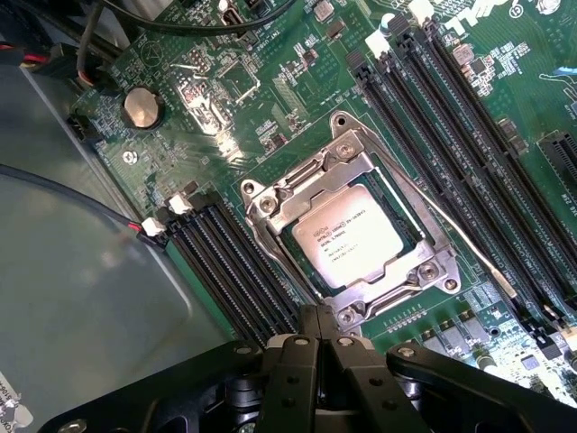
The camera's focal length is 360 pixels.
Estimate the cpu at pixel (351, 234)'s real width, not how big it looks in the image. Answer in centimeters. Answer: 4.3 centimeters
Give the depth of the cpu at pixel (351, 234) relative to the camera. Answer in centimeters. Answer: 17.0 centimeters
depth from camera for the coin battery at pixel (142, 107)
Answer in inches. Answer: 7.2 inches
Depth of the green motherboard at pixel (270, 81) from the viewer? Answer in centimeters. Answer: 17.2 centimeters
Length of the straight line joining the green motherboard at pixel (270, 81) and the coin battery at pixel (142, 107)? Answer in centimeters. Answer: 6.8 centimeters
